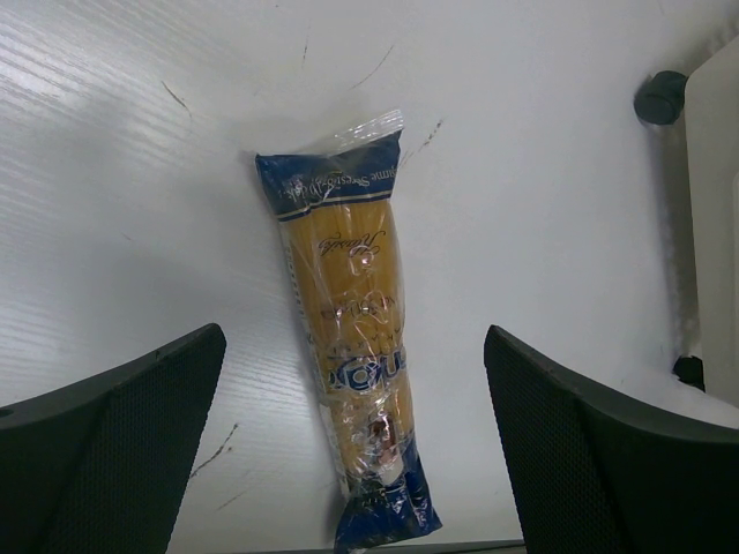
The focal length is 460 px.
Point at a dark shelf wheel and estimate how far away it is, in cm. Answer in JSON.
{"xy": [661, 98], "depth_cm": 35.2}
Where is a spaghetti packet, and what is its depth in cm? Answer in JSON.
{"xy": [329, 201], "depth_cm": 22.6}
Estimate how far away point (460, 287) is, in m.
0.325
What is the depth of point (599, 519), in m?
0.073
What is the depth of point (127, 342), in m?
0.223
